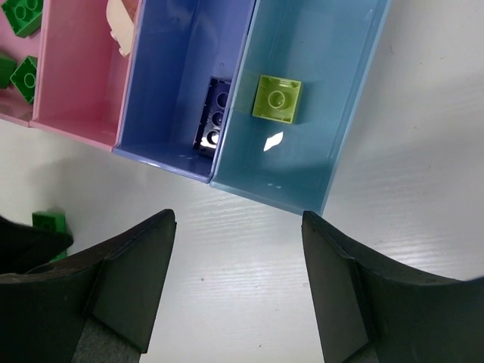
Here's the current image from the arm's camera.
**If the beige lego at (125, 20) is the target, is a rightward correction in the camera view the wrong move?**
yes

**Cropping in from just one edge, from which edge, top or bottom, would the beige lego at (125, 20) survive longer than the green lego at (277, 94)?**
bottom

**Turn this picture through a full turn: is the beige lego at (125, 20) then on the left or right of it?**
left

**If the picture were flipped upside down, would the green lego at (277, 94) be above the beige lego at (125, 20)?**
yes

